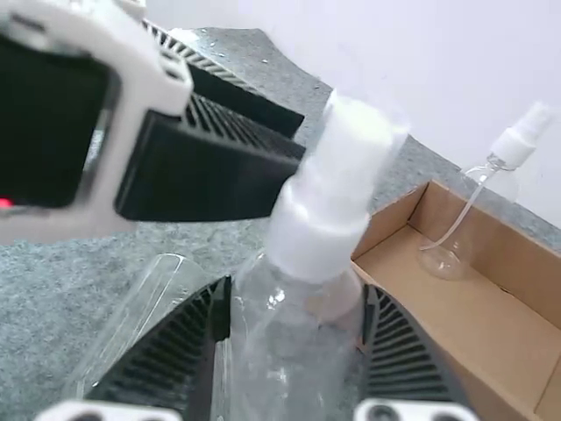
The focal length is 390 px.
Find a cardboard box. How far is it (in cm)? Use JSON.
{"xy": [493, 320], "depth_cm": 29.8}
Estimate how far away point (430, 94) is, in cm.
50.0
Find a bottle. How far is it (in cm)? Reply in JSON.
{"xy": [447, 258], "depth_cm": 32.8}
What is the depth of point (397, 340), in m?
0.098
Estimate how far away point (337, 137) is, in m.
0.088
